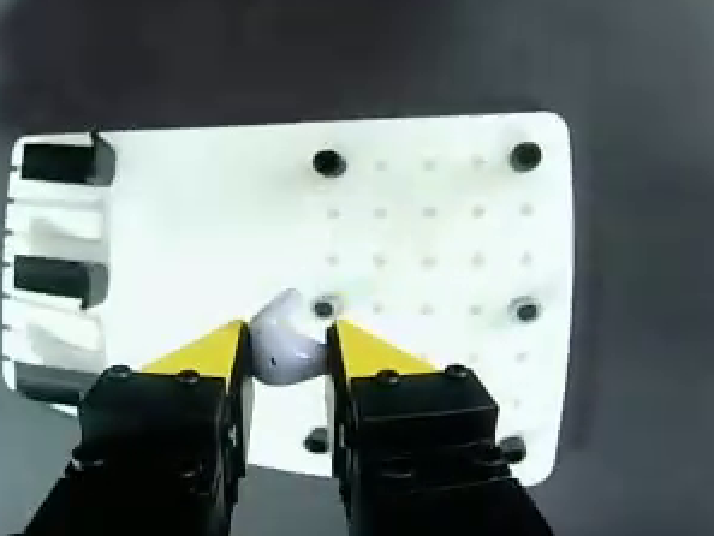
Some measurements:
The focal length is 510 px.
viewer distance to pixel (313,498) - 22.6 centimetres
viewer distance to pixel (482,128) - 20.0 centimetres
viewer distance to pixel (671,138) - 18.9 centimetres
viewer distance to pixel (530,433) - 20.1 centimetres
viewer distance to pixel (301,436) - 22.0 centimetres
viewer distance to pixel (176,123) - 23.5 centimetres
